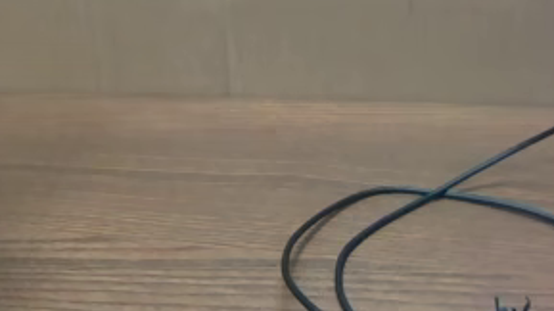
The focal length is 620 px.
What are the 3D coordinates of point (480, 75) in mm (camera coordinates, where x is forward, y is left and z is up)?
(600, -187, 75)

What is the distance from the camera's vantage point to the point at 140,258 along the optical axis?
41.4 centimetres

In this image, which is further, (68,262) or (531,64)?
(531,64)

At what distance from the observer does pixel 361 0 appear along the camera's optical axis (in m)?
0.585

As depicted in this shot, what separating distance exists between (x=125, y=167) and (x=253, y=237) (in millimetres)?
152

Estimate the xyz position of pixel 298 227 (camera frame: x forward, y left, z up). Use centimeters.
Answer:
(44.2, -1.3, -5.0)

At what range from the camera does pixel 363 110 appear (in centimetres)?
60.7

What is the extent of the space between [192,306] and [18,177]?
9.08 inches

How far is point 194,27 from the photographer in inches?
24.46

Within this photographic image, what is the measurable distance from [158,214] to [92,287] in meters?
0.087

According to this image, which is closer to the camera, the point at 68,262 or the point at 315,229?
the point at 68,262

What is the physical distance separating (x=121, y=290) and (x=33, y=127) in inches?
11.24

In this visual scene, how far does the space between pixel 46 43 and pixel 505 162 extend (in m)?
0.470

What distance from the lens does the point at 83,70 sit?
662 millimetres

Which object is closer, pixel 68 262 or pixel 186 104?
pixel 68 262

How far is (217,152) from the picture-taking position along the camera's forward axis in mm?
541

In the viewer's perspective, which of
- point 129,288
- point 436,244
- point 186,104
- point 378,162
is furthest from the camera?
point 186,104

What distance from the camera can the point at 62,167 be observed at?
528mm

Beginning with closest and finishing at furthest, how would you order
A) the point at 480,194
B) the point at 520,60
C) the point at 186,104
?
the point at 480,194 → the point at 520,60 → the point at 186,104

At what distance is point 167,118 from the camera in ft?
2.000

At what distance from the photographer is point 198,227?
445 mm

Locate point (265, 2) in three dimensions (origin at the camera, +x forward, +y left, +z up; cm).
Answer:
(59.9, 1.2, 14.7)
